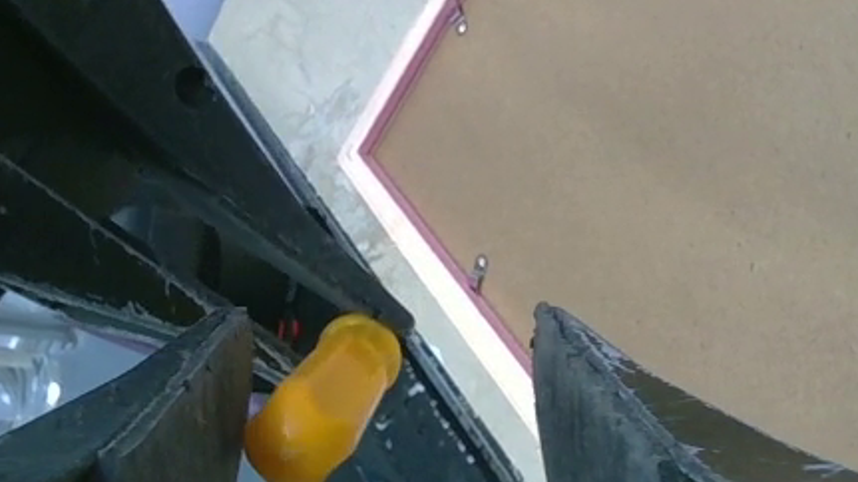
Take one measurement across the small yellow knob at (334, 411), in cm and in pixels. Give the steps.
Real span ≈ 1.5 cm
Edge pixels: (290, 374), (361, 433)
Span in the image = sqrt((361 - 290)^2 + (433 - 374)^2) = 92 px
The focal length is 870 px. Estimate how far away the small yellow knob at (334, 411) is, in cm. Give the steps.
Distance = focal length * real span / span in the image = 870 * 1.5 / 92 = 14.2 cm
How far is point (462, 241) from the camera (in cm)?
42.8
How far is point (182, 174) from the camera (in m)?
0.169
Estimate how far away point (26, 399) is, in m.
0.838
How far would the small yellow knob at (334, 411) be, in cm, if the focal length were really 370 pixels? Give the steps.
Distance = focal length * real span / span in the image = 370 * 1.5 / 92 = 6.0 cm
